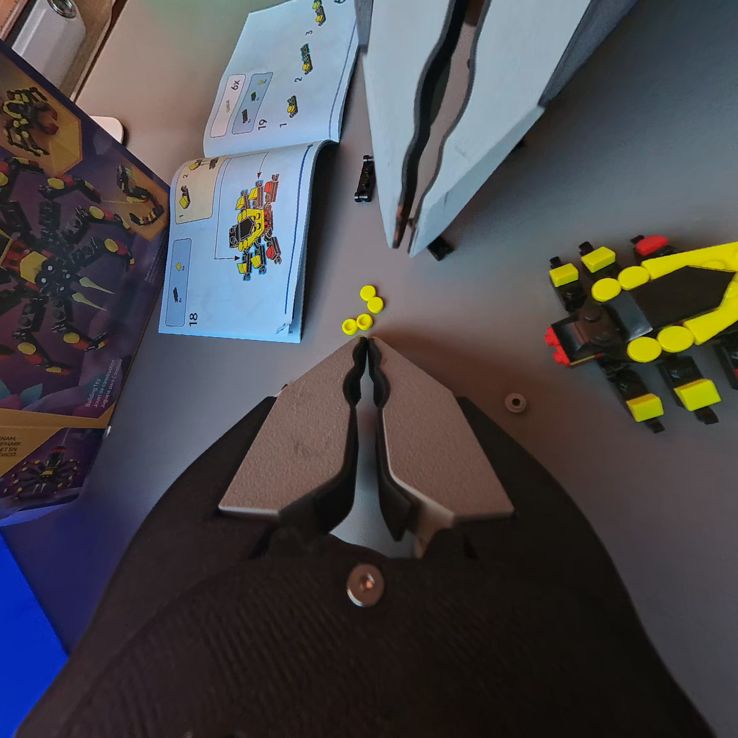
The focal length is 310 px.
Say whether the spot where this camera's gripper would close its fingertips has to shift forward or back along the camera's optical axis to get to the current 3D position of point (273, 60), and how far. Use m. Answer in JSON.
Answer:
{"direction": "forward", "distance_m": 0.069}

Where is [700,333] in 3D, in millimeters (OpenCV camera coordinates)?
(101, -11, 94)

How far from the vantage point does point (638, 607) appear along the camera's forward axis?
0.106 metres

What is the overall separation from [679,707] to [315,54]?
0.317 m

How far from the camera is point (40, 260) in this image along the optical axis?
0.148 meters

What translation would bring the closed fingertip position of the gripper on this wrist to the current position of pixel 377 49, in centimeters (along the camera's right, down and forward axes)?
(0.3, -8.9, -5.1)

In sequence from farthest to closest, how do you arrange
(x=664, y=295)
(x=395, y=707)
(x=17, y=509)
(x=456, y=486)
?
(x=17, y=509) > (x=664, y=295) > (x=456, y=486) > (x=395, y=707)

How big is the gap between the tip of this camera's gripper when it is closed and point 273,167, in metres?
0.112

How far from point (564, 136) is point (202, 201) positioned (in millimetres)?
199

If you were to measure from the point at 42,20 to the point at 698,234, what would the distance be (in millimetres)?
340

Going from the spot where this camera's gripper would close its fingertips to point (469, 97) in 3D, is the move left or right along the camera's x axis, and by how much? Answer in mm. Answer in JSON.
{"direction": "right", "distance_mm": 32}

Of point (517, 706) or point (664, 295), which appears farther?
point (664, 295)

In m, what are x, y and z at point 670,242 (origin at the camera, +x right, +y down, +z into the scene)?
(0.124, -0.052, 0.127)

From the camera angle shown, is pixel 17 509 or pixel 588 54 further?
pixel 17 509

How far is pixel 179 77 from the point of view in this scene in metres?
0.252

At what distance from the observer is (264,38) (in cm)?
23.0

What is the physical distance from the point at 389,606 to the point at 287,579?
1.7 centimetres

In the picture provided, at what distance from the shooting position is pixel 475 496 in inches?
2.66

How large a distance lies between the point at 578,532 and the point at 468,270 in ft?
0.390

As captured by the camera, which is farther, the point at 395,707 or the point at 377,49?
the point at 377,49

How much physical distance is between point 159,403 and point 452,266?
0.603 ft

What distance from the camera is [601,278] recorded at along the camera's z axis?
0.396 ft

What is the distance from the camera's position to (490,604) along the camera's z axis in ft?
0.156

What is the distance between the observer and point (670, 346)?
0.097 metres

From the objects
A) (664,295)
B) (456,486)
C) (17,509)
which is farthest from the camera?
(17,509)

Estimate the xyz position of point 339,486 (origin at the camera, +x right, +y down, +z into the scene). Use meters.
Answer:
(-0.007, 0.027, 0.070)

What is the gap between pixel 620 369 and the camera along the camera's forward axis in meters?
0.113
